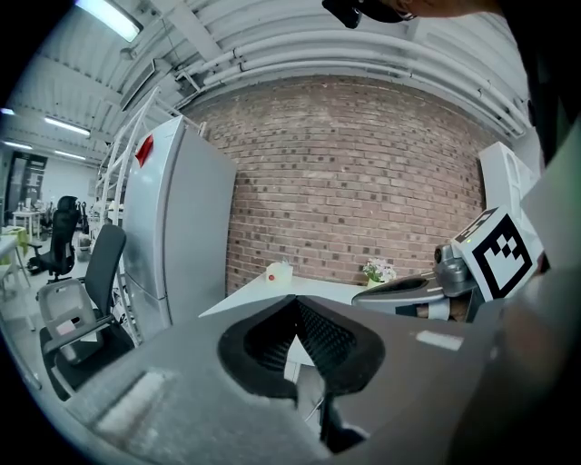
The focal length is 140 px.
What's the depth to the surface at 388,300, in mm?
114 mm.

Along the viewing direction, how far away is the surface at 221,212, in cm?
82.0 cm.

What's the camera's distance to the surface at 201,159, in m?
0.583 m.

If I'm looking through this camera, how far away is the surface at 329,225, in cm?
84.4 cm.

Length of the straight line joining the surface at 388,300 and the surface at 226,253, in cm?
108.4 cm.

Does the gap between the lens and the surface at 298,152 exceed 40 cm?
Yes.

